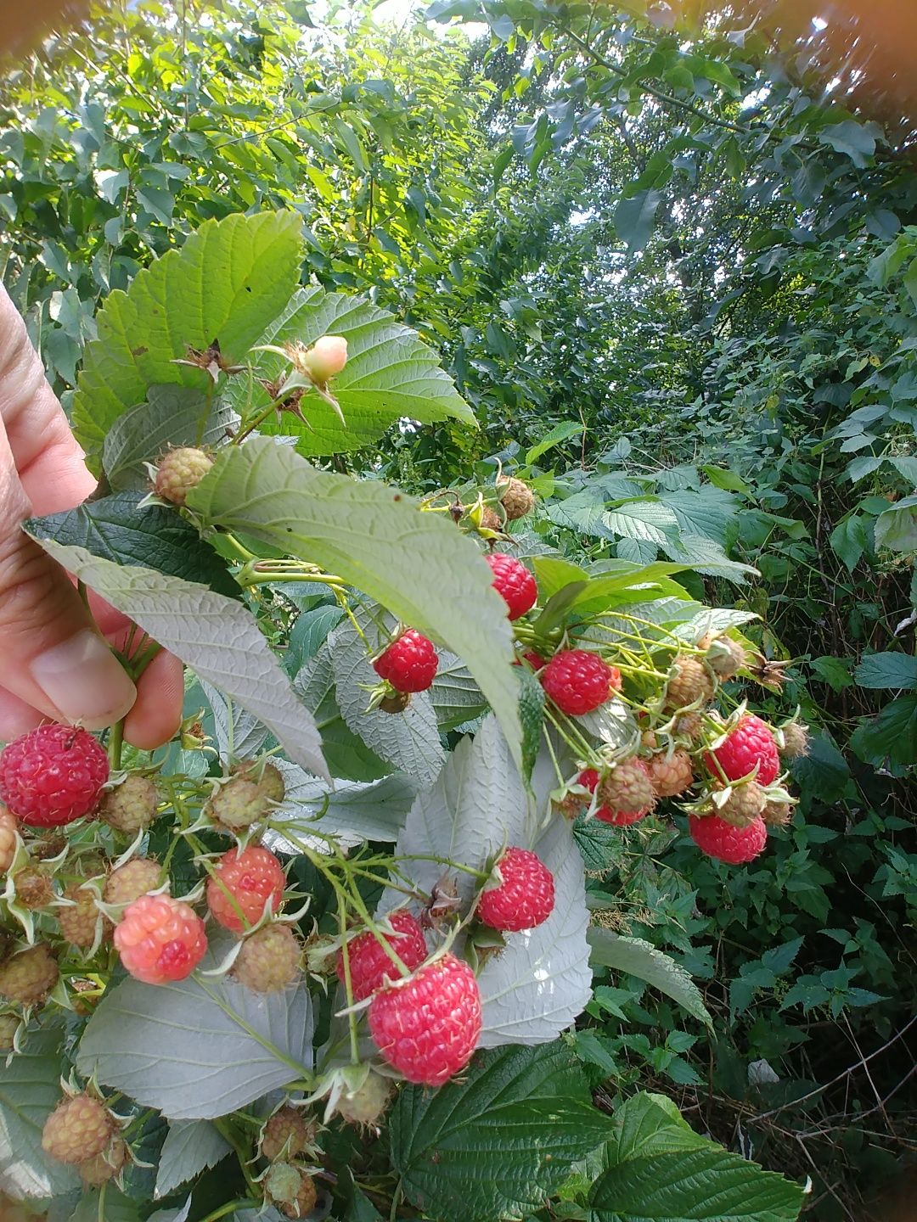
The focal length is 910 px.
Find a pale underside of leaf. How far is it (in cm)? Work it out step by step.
Location: (205, 643)
Opposite edges: (38, 540), (327, 770)
Size in pixels = √((327 - 38)² + (770 - 540)²) = 369 px
True size ≈ 5.6 cm
Distance from the camera = focal length · true size / size in pixels = 910 · 5.6 / 369 = 13.8 cm
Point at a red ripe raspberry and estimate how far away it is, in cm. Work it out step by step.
Location: (428, 1021)
Opposite edges: (402, 1073), (458, 960)
Size in pixels = √((458 - 402)² + (1073 - 960)²) = 126 px
True size ≈ 2.1 cm
Distance from the camera = focal length · true size / size in pixels = 910 · 2.1 / 126 = 15.2 cm
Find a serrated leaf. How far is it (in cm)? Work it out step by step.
Location: (372, 555)
Opposite edges: (222, 452), (511, 650)
Size in pixels = √((511 - 222)² + (650 - 452)²) = 350 px
True size ≈ 5.1 cm
Distance from the camera = focal length · true size / size in pixels = 910 · 5.1 / 350 = 13.3 cm
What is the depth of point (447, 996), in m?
0.152
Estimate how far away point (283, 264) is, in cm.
16.4
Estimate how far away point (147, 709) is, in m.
0.210
